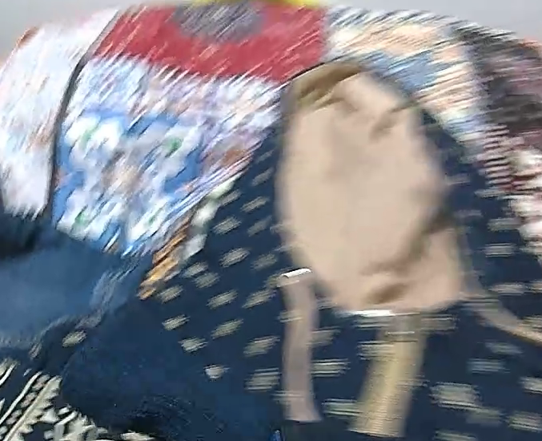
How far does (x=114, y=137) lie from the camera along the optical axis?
0.417 m

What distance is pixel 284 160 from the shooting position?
0.352m

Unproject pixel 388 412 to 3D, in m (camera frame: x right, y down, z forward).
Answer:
(0.049, 0.077, 0.187)

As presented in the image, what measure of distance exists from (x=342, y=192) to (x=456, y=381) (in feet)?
0.458

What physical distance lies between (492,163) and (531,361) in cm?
19.9

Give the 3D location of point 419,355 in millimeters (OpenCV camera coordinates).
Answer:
(65, 56, 202)

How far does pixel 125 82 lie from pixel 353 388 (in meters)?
0.363

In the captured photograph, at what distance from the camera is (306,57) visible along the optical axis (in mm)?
505

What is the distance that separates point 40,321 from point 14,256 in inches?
2.87

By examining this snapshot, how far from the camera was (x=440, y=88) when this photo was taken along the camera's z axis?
401mm

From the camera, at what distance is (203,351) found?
0.240 m

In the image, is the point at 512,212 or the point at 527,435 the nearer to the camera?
the point at 527,435

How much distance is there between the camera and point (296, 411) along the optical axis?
0.645 feet

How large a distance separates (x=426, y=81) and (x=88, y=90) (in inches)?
12.05

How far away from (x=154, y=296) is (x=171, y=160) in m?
0.181

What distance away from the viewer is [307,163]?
34.0cm

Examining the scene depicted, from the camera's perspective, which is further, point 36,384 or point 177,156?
point 177,156

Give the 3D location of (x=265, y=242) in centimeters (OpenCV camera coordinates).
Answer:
(-0.3, 1.3, 29.6)

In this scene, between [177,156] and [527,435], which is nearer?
[527,435]

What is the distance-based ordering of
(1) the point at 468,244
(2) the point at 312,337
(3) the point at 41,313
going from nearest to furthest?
(2) the point at 312,337 < (1) the point at 468,244 < (3) the point at 41,313

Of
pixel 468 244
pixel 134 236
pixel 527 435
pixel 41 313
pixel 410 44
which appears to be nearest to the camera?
pixel 527 435

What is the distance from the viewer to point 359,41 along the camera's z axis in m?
0.520

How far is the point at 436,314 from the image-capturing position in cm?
21.7
